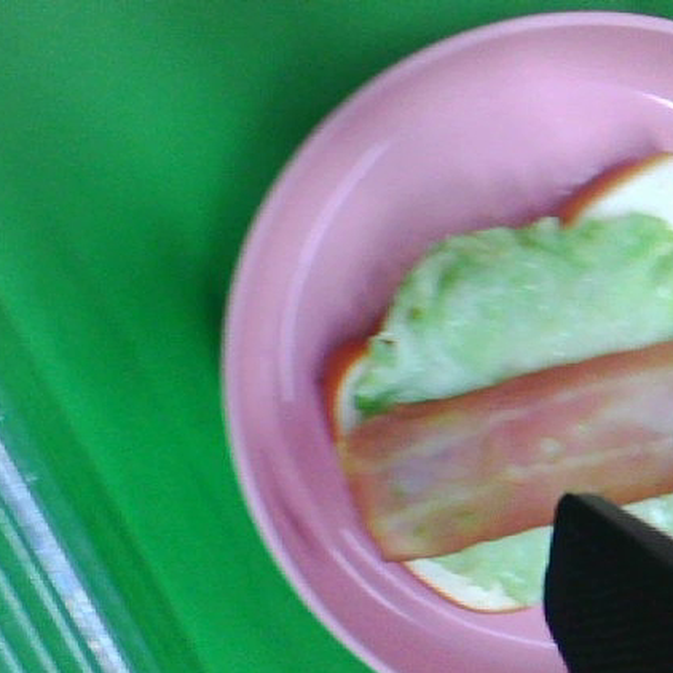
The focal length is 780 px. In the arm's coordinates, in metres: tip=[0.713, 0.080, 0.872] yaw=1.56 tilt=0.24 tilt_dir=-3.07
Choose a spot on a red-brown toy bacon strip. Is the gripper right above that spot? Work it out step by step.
Red-brown toy bacon strip: pixel (460, 471)
Where the gripper would land: (231, 412)
Gap right in the picture ≈ 0.067 m
Gap up in the picture ≈ -0.016 m
Picture right, in the arm's axes = (cos(yaw), sin(yaw)) = (cos(1.56), sin(1.56)) = (0.011, 1.000)
Picture up, in the arm's axes = (-sin(yaw), cos(yaw)) = (-1.000, 0.011)
Move = gap right × picture right + gap up × picture up = 0.067 × (0.011, 1.000) + (-0.016) × (-1.000, 0.011) = (0.017, 0.067) m
Target = tip + move = (0.713, 0.080) + (0.017, 0.067) = (0.730, 0.147) m
Distance to move = √(0.017² + 0.067²) = 0.069 m
Lined up (within 0.02 m)? 0.069 ≥ 0.02, so no
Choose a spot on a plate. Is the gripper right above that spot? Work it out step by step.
Plate: pixel (491, 123)
Where the gripper would land: (231, 412)
Gap right in the picture ≈ 0.076 m
Gap up in the picture ≈ 0.085 m
Picture right, in the arm's axes = (cos(yaw), sin(yaw)) = (cos(1.56), sin(1.56)) = (0.011, 1.000)
Picture up, in the arm's axes = (-sin(yaw), cos(yaw)) = (-1.000, 0.011)
Move = gap right × picture right + gap up × picture up = 0.076 × (0.011, 1.000) + 0.085 × (-1.000, 0.011) = (-0.084, 0.077) m
Target = tip + move = (0.713, 0.080) + (-0.084, 0.077) = (0.629, 0.157) m
Distance to move = √((-0.084)² + 0.077²) = 0.114 m
Lined up (within 0.02 m)? 0.114 ≥ 0.02, so no
